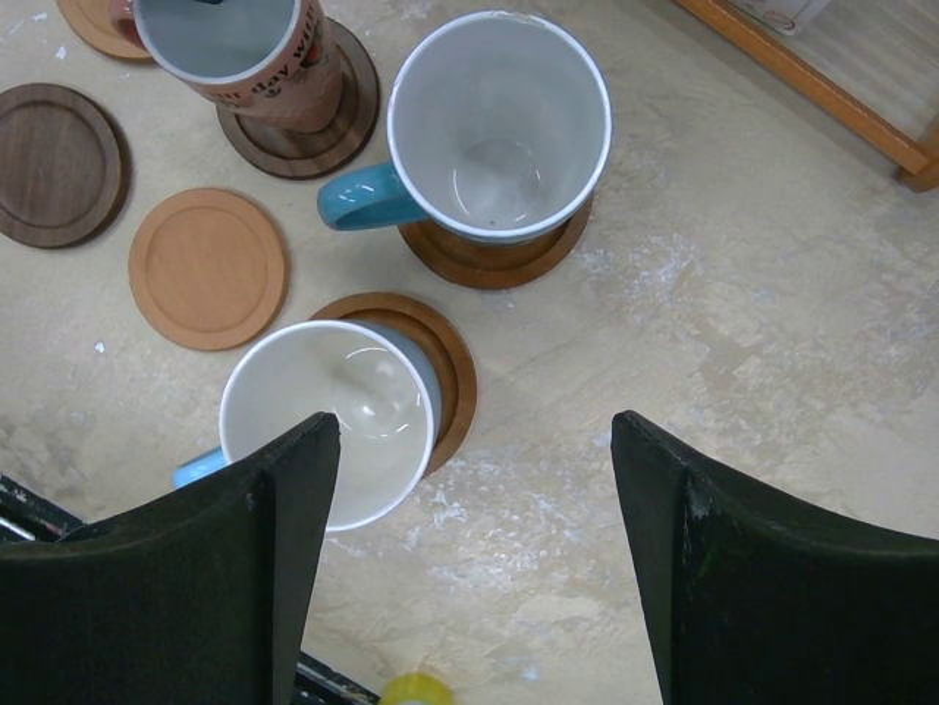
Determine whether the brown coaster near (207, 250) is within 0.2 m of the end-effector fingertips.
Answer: No.
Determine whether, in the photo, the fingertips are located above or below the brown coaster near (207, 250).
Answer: Below.
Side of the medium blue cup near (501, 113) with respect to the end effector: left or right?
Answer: Right.
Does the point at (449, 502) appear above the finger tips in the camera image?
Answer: No.
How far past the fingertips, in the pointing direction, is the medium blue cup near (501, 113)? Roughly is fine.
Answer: 18 cm.
